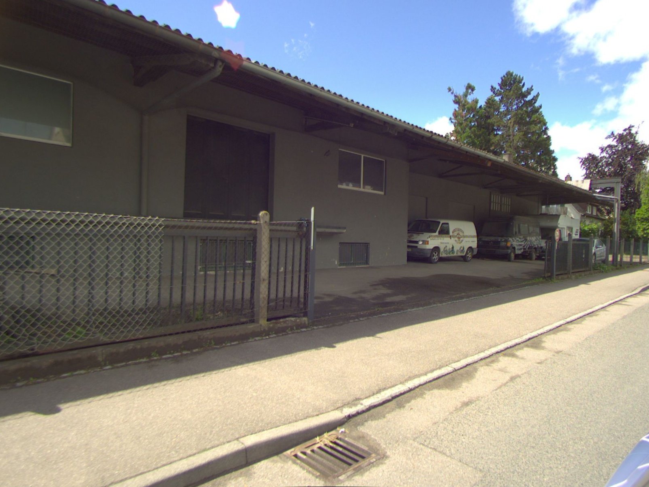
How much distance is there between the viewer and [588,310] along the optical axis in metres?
8.61

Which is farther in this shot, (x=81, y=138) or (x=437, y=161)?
(x=437, y=161)

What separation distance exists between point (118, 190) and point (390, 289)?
258 inches

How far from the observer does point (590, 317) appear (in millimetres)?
8066

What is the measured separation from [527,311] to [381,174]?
8.39m

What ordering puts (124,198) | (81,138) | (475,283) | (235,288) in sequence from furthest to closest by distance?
(475,283), (124,198), (81,138), (235,288)

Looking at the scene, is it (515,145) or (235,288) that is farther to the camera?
(515,145)

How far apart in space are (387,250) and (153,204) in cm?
886

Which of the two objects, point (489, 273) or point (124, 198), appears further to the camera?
point (489, 273)

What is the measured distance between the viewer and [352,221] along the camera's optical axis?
46.2 feet

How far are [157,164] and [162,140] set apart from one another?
583mm

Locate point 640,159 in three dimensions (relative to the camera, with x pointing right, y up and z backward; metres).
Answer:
(38.44, 9.78, -48.19)

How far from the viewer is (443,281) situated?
11418 mm

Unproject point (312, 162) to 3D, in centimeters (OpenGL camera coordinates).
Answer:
(-37, 247, -1277)

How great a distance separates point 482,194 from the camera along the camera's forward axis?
23.7 meters

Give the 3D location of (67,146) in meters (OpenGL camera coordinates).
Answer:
(-5.25, 1.90, -8.31)

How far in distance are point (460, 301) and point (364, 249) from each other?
6368mm

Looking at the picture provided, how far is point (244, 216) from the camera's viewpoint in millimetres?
11428

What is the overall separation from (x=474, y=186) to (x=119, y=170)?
63.7ft

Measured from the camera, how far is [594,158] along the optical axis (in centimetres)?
5430

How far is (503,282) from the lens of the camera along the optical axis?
1210cm

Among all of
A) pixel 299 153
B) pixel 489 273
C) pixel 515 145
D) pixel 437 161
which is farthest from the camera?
pixel 515 145

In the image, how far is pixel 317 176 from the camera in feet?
42.4
